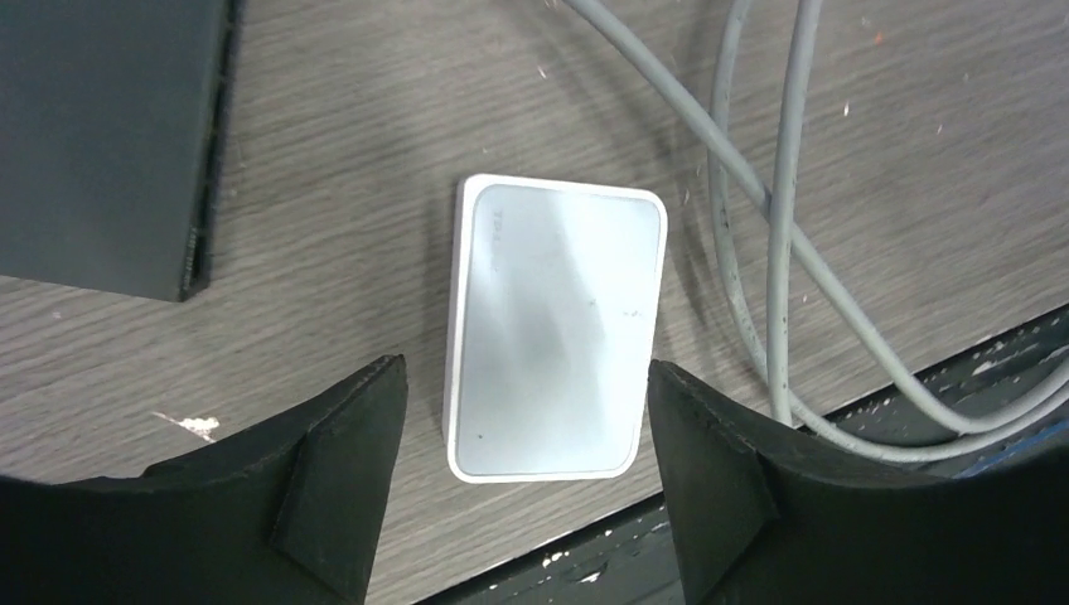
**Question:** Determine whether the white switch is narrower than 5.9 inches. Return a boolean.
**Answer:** true

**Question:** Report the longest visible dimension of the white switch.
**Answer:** 4.0 inches

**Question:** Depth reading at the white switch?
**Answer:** 7.1 inches

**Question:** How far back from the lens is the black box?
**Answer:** 5.4 inches

